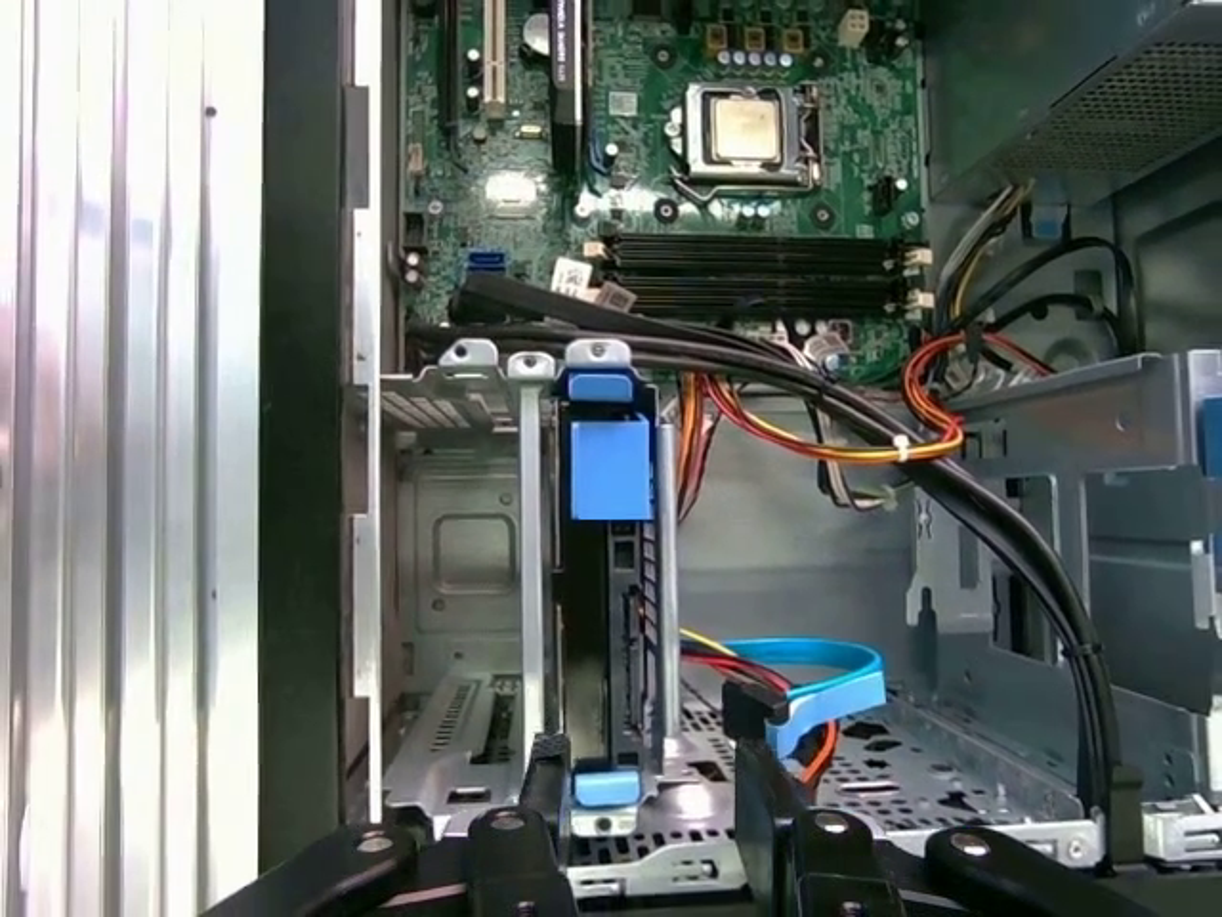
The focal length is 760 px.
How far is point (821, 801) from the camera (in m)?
0.241
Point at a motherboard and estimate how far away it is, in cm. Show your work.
Pixel: (694, 161)
Endpoints: (403, 191), (921, 191)
Apparent size = 921 − 403 = 518 px
Actual size ≈ 24.4 cm
Distance from the camera = focal length × actual size / apparent size = 760 × 24.4 / 518 = 35.8 cm
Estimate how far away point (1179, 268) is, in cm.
34.0
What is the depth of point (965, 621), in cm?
30.9
